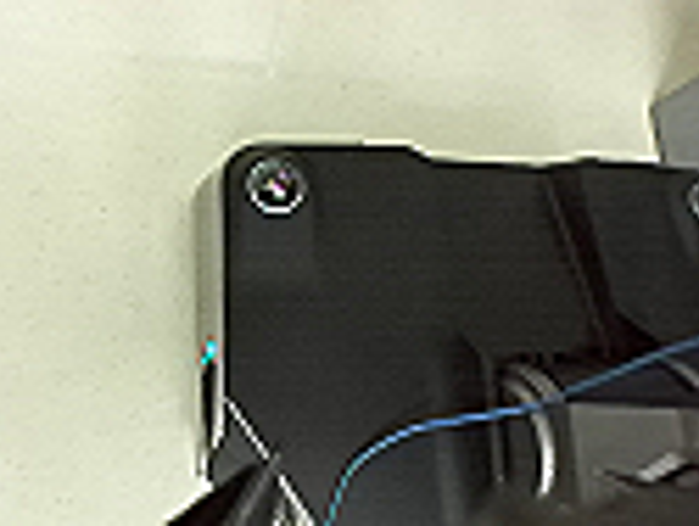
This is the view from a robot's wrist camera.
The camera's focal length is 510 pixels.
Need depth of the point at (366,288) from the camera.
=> 0.477 m
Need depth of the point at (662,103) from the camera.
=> 1.024 m
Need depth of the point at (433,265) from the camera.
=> 0.498 m
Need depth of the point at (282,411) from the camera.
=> 0.426 m
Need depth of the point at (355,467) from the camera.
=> 0.420 m
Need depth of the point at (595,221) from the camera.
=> 0.579 m
